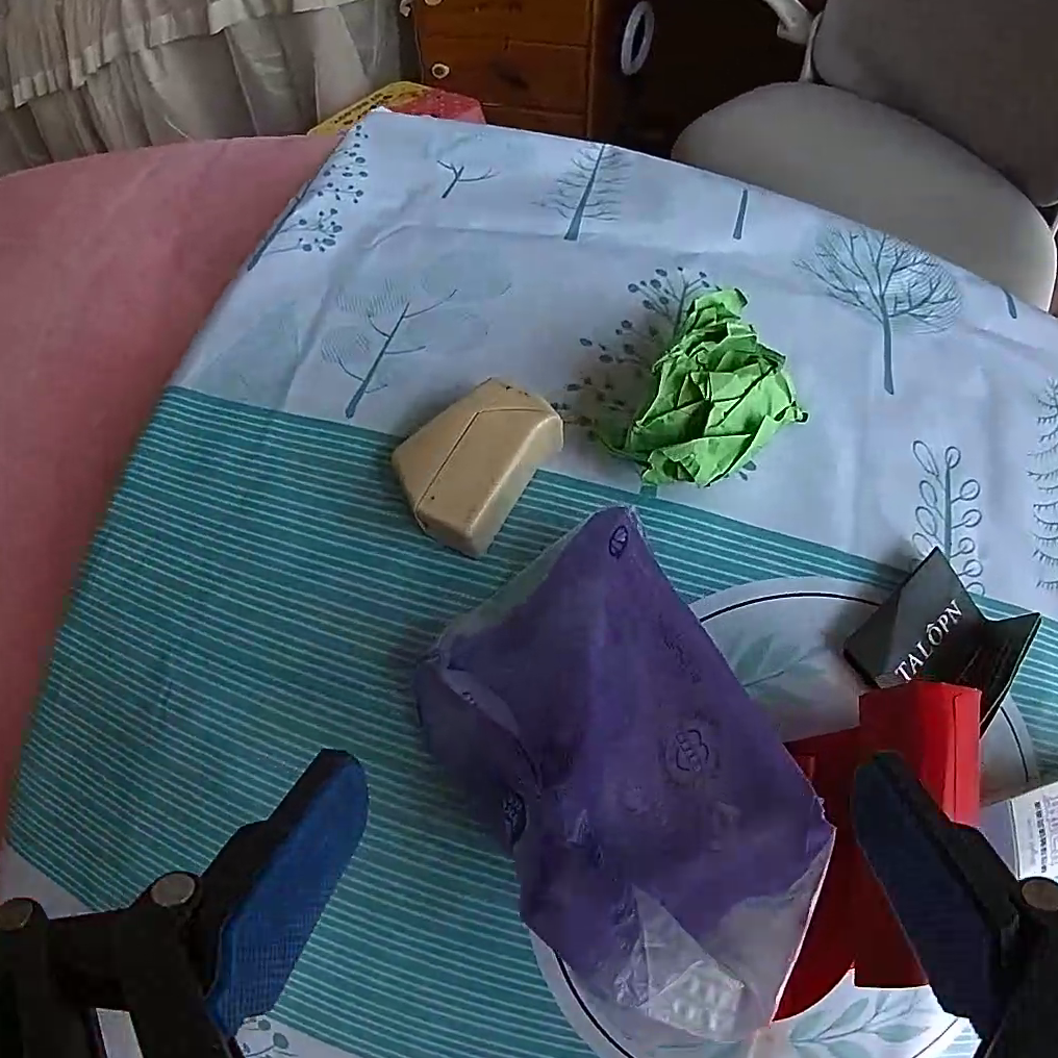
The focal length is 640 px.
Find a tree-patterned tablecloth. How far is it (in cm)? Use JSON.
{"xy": [418, 224], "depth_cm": 27.8}
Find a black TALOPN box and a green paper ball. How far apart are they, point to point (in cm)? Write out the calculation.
Black TALOPN box: at (928, 635), depth ≈ 21.3 cm
Green paper ball: at (714, 396), depth ≈ 20.2 cm
Offset in the image plane ≈ 11.5 cm
Depth offset = 21.3 - 20.2 = 1.1 cm
Straight-line distance = sqrt(offset in the image plane^2 + depth offset^2) = sqrt(11.5^2 + 1.1^2) = 11.6 cm
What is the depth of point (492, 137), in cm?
29.8
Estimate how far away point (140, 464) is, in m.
0.226
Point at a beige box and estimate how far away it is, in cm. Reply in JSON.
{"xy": [480, 463], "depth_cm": 20.8}
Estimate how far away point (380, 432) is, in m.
0.237
